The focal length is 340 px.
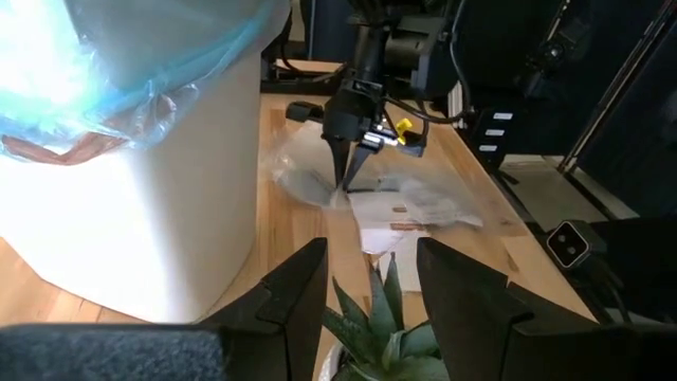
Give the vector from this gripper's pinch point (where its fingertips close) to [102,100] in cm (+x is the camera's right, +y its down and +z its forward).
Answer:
(-11.1, -5.9, 3.4)

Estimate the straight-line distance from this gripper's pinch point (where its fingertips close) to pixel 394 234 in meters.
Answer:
0.318

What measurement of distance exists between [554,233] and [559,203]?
1.681 meters

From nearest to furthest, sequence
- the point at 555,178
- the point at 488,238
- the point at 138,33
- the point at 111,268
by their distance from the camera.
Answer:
the point at 138,33 → the point at 111,268 → the point at 488,238 → the point at 555,178

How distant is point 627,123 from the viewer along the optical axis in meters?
1.789

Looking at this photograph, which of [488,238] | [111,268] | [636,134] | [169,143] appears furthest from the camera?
[636,134]

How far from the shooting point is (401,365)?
21.0 centimetres

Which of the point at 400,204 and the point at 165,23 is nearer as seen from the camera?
the point at 165,23

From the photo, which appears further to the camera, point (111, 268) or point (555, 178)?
point (555, 178)

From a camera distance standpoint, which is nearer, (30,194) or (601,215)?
(30,194)

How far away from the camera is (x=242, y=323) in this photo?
2.25 inches

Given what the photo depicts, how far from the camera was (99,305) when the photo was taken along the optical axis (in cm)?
30.8

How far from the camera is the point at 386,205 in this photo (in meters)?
0.451

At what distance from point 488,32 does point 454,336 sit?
5.417 feet

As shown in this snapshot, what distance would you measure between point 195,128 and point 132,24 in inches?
2.85

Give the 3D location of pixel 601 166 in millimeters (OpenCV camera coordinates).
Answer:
(1489, -155, 1937)

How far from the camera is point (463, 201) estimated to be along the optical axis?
19.14 inches

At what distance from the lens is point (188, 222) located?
235 mm

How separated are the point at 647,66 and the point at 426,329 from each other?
2186 mm

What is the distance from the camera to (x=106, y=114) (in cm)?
14.6

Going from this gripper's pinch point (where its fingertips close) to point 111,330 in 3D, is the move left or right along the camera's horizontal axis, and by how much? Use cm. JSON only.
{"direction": "left", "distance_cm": 3.3}

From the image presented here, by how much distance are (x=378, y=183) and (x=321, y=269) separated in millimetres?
408

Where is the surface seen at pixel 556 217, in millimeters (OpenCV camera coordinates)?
(1107, 121, 1741)

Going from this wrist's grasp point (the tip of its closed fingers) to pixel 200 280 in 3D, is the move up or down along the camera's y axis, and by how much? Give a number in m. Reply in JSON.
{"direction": "down", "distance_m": 0.053}

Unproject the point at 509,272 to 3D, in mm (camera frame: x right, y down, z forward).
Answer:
(198, 92, 400)

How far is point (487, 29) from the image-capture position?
4.693 ft

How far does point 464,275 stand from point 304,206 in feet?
1.216
